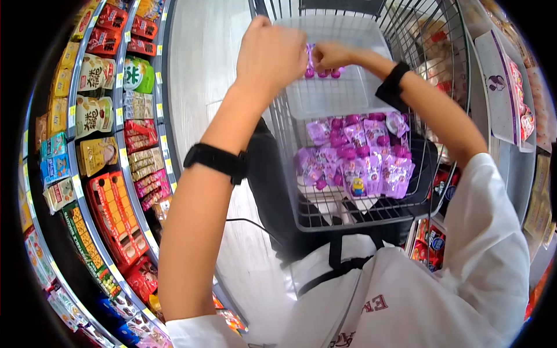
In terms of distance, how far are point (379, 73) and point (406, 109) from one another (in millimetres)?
83

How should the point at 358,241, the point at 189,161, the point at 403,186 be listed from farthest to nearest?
the point at 358,241 > the point at 403,186 > the point at 189,161

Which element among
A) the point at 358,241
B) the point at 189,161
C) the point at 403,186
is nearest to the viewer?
the point at 189,161

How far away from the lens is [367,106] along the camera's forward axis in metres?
0.518

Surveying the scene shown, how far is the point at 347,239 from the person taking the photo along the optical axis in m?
0.454

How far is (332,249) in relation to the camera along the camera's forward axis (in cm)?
43.6

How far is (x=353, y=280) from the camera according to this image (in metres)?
0.328

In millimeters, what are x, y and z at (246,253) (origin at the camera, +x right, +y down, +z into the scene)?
(-347, 540, 1254)

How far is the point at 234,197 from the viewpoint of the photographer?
3.519 ft

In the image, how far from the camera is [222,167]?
0.154 m

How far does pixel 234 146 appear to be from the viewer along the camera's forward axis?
16.2 centimetres

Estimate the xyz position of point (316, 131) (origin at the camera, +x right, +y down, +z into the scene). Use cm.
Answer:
(7.4, -15.1, 51.1)

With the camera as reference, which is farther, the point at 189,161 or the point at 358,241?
the point at 358,241

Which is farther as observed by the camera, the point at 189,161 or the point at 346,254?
the point at 346,254

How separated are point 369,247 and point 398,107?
36.0cm

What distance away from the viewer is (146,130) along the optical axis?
27.41 inches

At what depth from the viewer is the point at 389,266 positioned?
238 mm

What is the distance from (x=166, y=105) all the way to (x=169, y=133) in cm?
19.8

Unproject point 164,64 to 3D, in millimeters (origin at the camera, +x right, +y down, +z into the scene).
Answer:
(-838, -775, 752)

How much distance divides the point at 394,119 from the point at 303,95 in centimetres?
28.1

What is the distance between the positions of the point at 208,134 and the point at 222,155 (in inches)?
1.49

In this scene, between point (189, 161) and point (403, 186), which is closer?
point (189, 161)

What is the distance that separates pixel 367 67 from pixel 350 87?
0.274m
